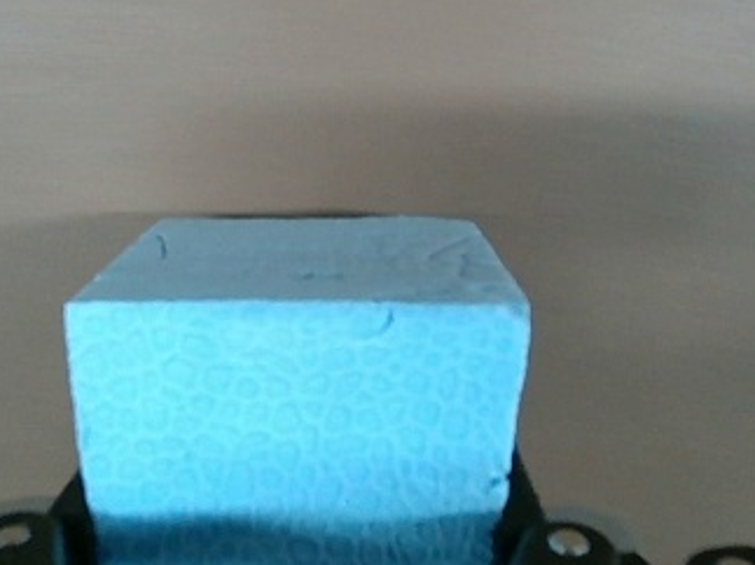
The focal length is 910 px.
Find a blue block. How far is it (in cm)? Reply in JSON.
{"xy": [298, 388], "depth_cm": 12.3}
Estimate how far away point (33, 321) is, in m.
0.18
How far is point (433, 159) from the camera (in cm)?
18.8
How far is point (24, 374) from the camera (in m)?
0.18
